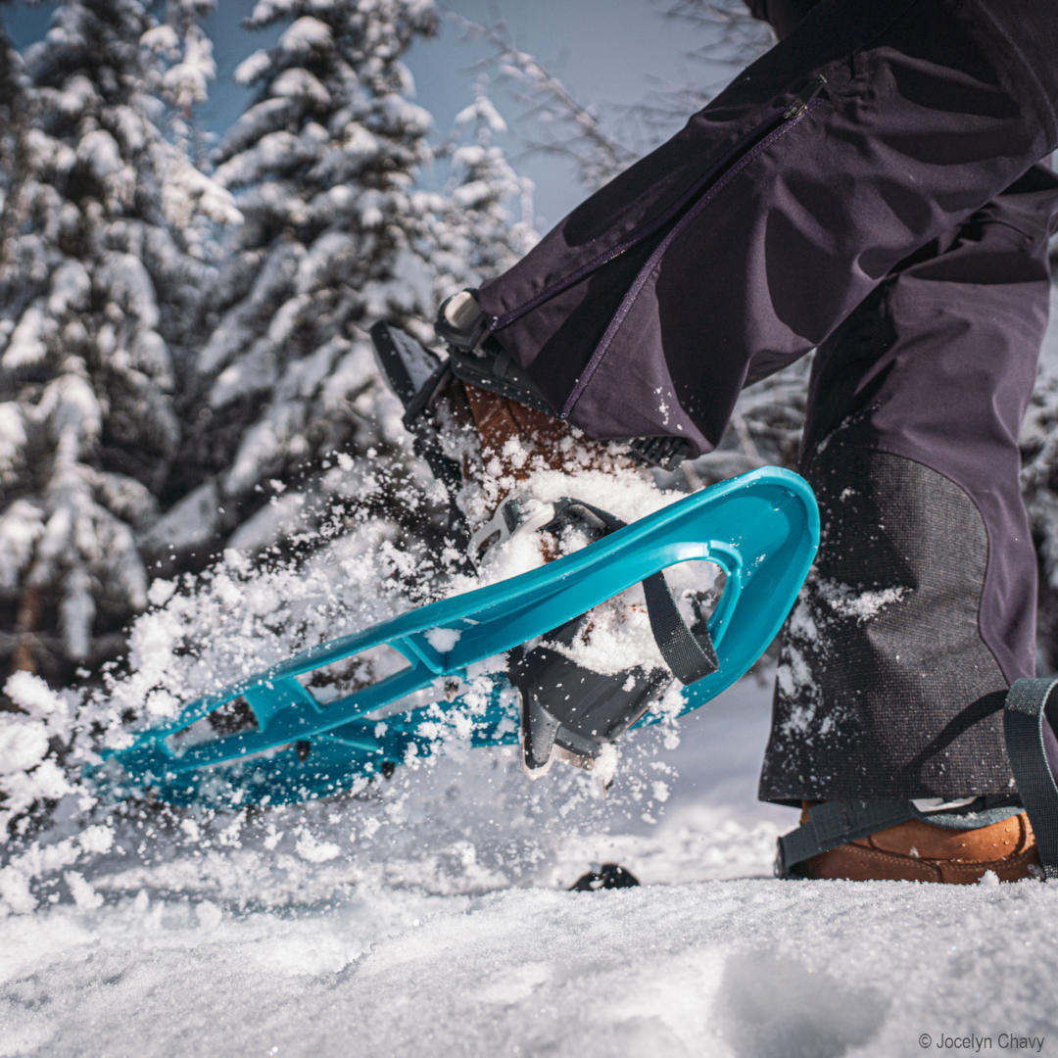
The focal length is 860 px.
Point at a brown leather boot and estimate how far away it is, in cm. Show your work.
Location: (931, 853)
Edges: (797, 868), (1034, 848)
Span in the image = √((1034 − 797)² + (868 − 848)²) = 238 px
True span ≈ 17.5 cm
Distance = focal length × true span ÷ span in the image = 860 × 17.5 ÷ 238 = 63.2 cm
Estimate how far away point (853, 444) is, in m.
0.694
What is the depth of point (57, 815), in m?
0.888
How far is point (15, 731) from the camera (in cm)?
92.0
